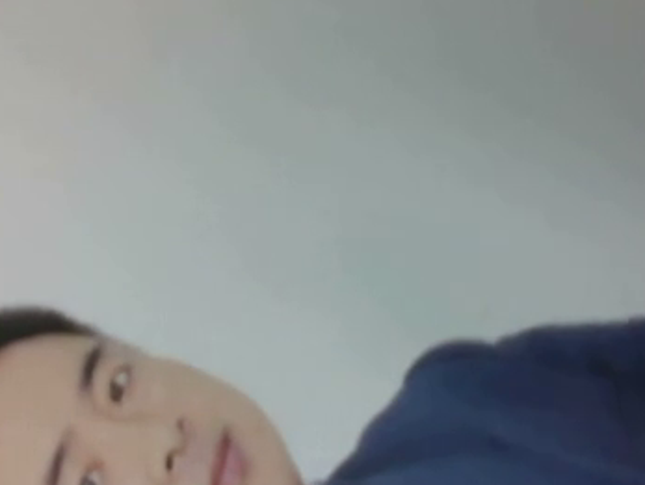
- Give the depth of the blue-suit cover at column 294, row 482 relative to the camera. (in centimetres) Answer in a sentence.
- The blue-suit cover at column 294, row 482 has a depth from the camera of 14.9 cm.
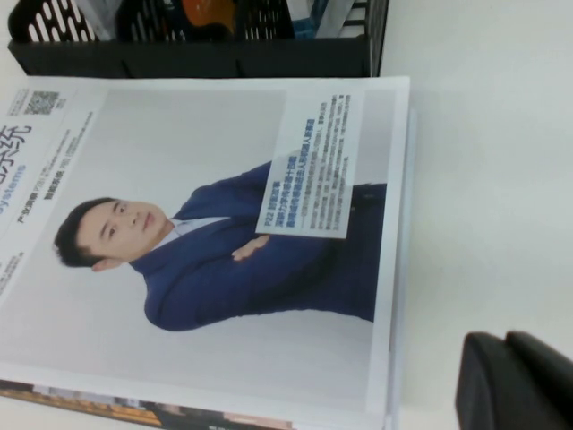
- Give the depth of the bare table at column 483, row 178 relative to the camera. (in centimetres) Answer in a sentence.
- The bare table at column 483, row 178 has a depth from the camera of 36.0 cm.
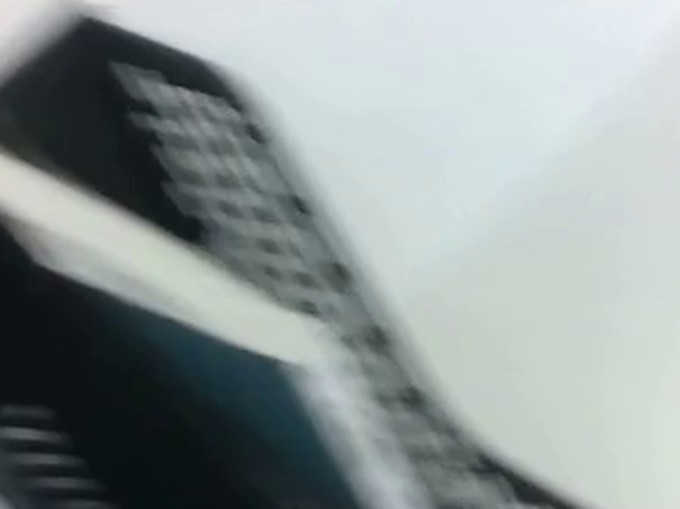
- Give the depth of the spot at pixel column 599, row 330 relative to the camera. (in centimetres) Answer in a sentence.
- The spot at pixel column 599, row 330 has a depth from the camera of 65.8 cm.
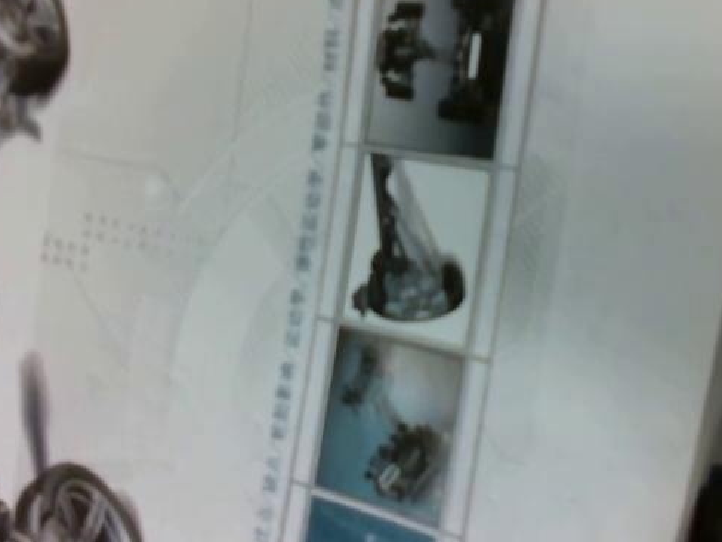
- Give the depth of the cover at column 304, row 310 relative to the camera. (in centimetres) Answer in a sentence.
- The cover at column 304, row 310 has a depth from the camera of 13.9 cm.
